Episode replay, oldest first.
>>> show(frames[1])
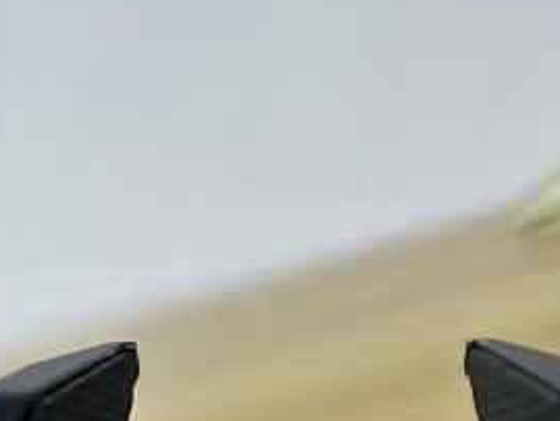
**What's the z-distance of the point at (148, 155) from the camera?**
around 0.569 metres

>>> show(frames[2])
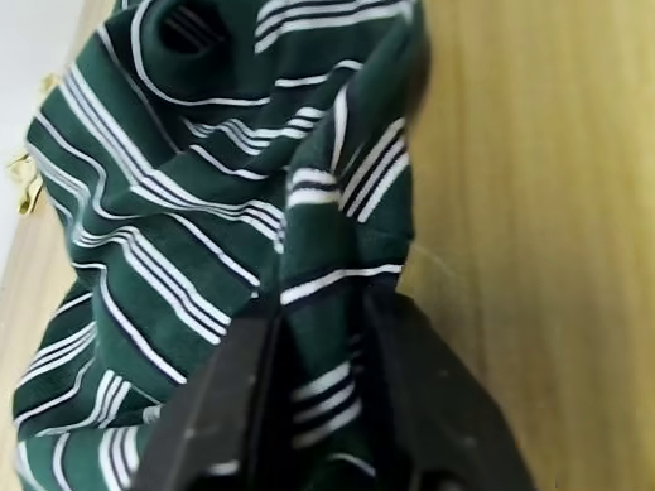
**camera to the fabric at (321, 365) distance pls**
around 0.077 metres

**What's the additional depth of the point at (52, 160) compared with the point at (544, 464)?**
around 0.094 metres

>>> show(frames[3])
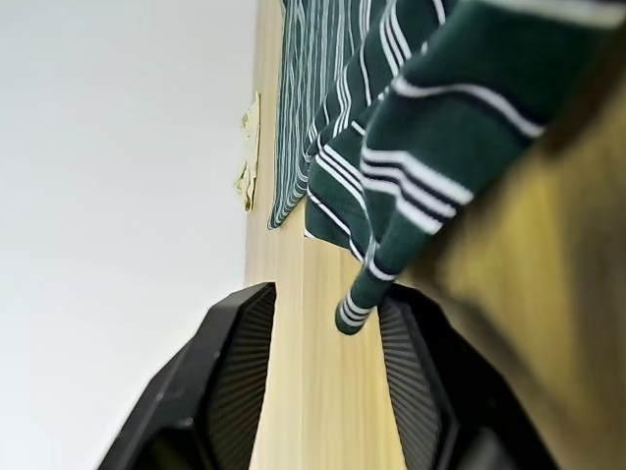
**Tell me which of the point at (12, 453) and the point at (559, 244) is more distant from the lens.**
the point at (12, 453)

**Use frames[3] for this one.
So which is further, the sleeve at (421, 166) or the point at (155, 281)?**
the point at (155, 281)

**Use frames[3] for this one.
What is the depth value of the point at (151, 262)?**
around 0.605 metres

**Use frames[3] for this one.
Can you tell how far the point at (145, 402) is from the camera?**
around 0.054 metres

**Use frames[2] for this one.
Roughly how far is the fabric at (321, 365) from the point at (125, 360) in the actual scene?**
around 0.091 metres

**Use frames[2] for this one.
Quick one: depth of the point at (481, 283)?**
around 0.100 metres

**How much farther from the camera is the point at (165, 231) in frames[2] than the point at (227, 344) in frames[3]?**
0.075 metres

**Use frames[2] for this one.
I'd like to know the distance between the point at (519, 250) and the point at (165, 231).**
around 0.115 metres

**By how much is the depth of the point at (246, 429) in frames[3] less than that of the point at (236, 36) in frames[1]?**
0.491 metres

